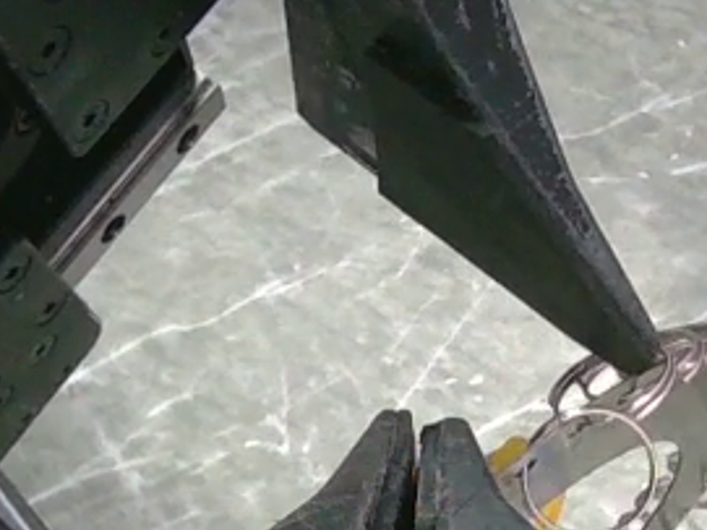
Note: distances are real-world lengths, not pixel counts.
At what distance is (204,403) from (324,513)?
0.465 metres

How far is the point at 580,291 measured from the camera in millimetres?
167

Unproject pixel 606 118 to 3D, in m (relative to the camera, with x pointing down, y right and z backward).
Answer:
(-0.081, 0.142, -0.567)

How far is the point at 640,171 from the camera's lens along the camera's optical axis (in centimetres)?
54.6

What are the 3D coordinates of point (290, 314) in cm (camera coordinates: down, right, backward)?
(2.8, -3.3, -56.9)

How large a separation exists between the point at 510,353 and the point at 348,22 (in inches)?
15.31

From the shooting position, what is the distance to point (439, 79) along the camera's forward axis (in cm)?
14.5

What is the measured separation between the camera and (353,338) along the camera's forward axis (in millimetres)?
552

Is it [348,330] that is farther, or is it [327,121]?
[348,330]

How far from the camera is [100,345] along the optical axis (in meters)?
0.597

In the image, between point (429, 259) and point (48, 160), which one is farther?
point (429, 259)

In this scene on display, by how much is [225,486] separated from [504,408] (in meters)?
0.150

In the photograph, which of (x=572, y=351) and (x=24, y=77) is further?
(x=572, y=351)

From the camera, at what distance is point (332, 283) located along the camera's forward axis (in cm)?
57.0

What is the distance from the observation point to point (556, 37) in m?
0.601

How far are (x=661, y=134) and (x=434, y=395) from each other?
7.49 inches

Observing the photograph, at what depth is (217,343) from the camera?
0.575 m

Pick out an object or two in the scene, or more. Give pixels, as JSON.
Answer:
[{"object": "keyring", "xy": [676, 421]}]
